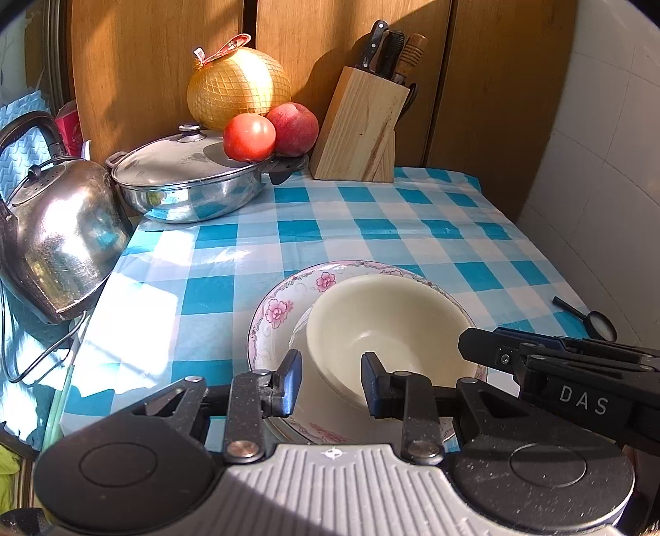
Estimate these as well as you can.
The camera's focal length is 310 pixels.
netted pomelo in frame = true
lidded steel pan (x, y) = [186, 182]
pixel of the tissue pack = not visible
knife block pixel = [359, 132]
